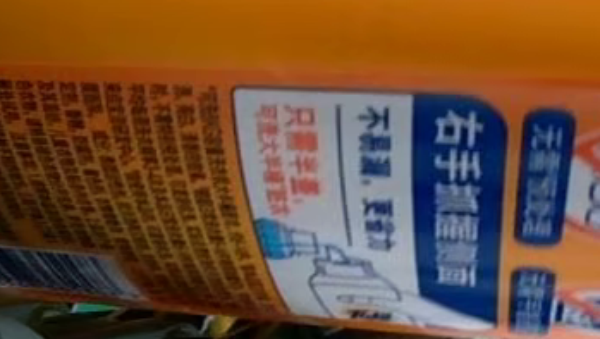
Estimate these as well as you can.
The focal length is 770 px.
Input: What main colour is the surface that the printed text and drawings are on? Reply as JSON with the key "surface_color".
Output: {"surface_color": "orange"}
Input: What's the range from the camera to the back label seen at x=373, y=203? [millimetres]
Output: About 98 millimetres
Input: distance between the surface at x=416, y=21 and the back label seen at x=373, y=203? [millimetres]
Output: About 24 millimetres
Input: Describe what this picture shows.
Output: It is a blurry close-up of an orange package turned sideways, with Chinese text, a blue and white panel with a drawing of a bottle, and part of a barcode.
Input: If I drew a straight line from the surface at x=281, y=26 to the surface at x=509, y=310, how long would it be? [millimetres]
Output: About 50 millimetres
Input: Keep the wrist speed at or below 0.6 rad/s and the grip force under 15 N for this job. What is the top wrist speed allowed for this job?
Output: The wrist speed may be at most 0.6 rad/s.
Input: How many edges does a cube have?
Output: 12 edges
